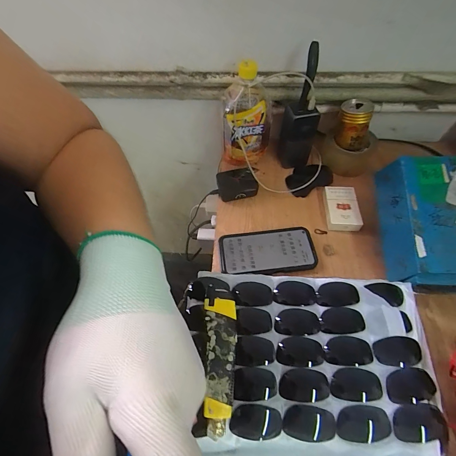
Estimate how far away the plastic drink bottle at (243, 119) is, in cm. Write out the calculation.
Edges: (244, 59), (244, 163)
True size parallel to the image plane ~ 20.3 cm
Size in the image = 163 - 59 = 104 px
Focal length ~ 280 px
Distance = focal length * true size / size in the image = 280 * 20.3 / 104 = 54.7 cm
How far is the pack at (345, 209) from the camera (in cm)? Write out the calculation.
Edges: (343, 186), (343, 231)
True size parallel to the image plane ~ 8.4 cm
Size in the image = 231 - 186 = 45 px
Distance = focal length * true size / size in the image = 280 * 8.4 / 45 = 52.3 cm
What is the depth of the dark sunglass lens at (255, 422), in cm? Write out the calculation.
Edges: (229, 422), (282, 422)
True size parallel to the image plane ~ 6.1 cm
Size in the image = 282 - 229 = 53 px
Distance = focal length * true size / size in the image = 280 * 6.1 / 53 = 32.2 cm
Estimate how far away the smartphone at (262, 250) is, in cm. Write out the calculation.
Edges: (219, 257), (314, 247)
True size parallel to the image plane ~ 16.8 cm
Size in the image = sqrt((314 - 219)**2 + (257 - 247)**2) = 96 px
Distance = focal length * true size / size in the image = 280 * 16.8 / 96 = 49.0 cm
